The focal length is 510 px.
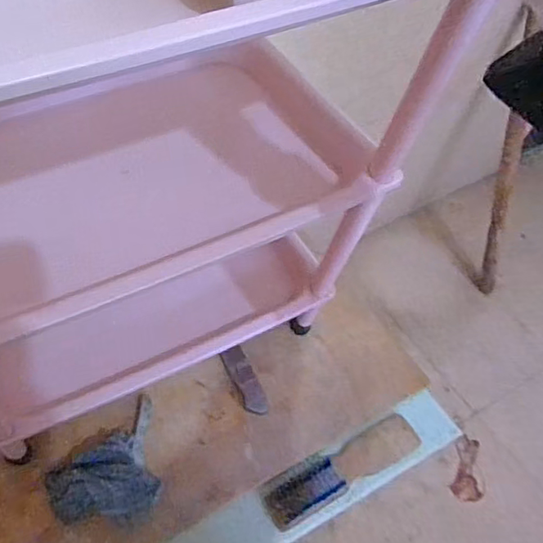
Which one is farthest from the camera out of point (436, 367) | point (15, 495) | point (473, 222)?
point (473, 222)

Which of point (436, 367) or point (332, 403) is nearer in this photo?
point (332, 403)

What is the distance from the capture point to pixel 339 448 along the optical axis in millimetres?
689

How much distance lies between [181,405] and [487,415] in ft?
3.585

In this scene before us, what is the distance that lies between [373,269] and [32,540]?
1.205 meters

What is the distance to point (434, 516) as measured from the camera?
4.595ft

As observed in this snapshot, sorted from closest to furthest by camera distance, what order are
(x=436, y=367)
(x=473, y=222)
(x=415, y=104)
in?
1. (x=415, y=104)
2. (x=436, y=367)
3. (x=473, y=222)

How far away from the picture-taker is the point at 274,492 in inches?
25.64

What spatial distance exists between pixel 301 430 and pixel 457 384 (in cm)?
97.2

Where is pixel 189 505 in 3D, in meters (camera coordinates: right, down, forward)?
(-0.103, 0.261, 0.622)

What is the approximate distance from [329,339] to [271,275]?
0.410 feet

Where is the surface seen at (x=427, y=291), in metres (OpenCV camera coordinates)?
(0.403, 0.037, 1.609)

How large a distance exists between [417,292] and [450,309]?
95mm

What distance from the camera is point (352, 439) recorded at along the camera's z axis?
2.292ft

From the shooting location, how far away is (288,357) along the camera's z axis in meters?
0.720

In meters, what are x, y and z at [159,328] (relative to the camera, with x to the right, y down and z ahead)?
(-0.151, 0.072, 0.668)

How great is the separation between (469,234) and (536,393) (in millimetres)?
468

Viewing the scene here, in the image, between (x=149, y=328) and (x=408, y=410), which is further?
(x=408, y=410)

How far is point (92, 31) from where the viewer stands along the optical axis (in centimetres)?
42.4

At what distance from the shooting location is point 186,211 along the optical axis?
19.22 inches

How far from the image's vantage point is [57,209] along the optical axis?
44.4cm

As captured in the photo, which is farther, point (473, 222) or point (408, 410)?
point (473, 222)

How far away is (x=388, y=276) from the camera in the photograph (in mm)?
1597
